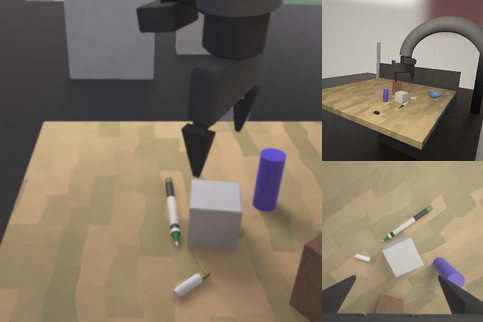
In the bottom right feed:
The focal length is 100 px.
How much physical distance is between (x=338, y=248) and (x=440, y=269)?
0.753 ft

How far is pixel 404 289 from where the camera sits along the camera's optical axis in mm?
260

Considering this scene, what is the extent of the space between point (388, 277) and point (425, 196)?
0.668 ft

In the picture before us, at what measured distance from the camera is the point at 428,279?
10.04 inches

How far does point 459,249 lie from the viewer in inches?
9.50

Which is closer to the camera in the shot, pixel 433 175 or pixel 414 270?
pixel 433 175

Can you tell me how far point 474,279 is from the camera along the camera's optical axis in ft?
0.84

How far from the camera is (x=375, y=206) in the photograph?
0.726ft

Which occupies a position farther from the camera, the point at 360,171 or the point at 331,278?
the point at 331,278

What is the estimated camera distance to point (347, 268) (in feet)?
0.81

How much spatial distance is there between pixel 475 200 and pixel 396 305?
0.956 ft

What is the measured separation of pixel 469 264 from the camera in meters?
0.25

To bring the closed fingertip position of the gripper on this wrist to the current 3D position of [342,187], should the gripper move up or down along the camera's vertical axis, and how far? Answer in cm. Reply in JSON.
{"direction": "up", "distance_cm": 15.4}

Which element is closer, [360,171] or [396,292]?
[360,171]

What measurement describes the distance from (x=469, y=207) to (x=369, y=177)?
221mm

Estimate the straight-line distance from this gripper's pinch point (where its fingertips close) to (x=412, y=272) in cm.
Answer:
13.4

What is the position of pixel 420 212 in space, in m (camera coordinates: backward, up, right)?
(-0.216, 0.060, 0.037)

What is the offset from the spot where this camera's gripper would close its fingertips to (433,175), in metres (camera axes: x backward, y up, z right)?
(-0.085, 0.177, 0.071)

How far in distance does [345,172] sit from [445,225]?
0.24 metres

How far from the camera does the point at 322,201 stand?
0.22 meters

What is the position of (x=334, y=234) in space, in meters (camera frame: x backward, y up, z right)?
(-0.232, 0.016, -0.153)

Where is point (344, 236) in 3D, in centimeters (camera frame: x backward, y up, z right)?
(-23.3, 1.1, -13.1)

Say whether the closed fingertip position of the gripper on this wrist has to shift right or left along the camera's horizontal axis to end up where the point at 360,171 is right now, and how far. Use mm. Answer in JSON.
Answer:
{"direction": "left", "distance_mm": 78}

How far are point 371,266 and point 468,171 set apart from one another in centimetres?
29.2

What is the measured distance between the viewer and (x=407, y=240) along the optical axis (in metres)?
0.18
